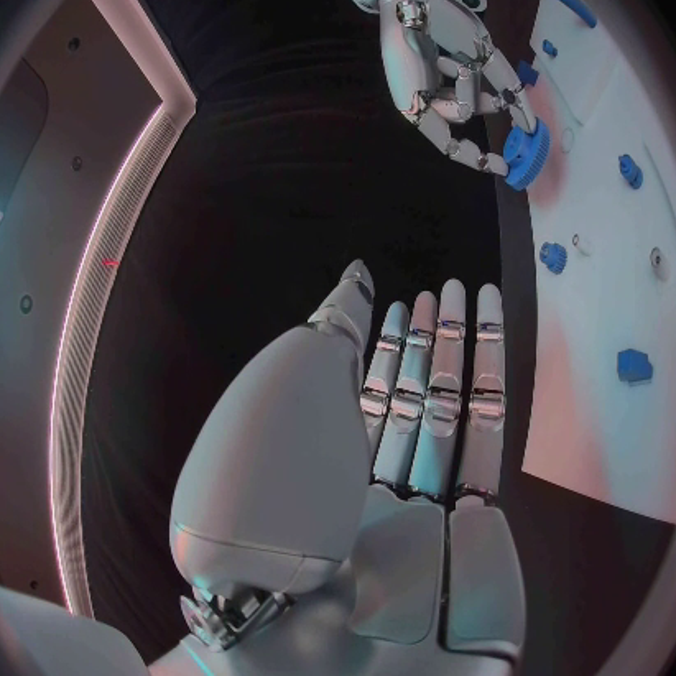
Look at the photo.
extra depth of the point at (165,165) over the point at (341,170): 23.5 centimeters.
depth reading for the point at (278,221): 67.1 centimeters.
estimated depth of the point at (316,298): 60.8 centimeters.
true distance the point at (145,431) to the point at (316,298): 80.0 centimeters.
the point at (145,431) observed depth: 65.8 centimeters.
